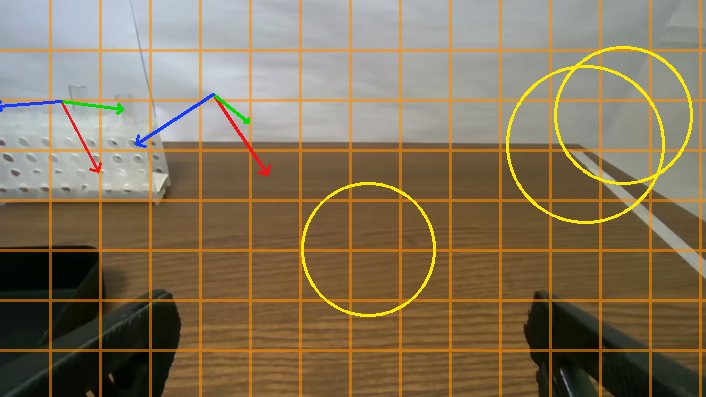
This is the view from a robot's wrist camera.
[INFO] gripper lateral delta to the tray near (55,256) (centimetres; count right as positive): -26
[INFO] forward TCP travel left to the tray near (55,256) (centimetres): 14
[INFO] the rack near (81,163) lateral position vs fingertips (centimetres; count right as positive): -32
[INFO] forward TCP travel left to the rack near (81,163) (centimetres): 27
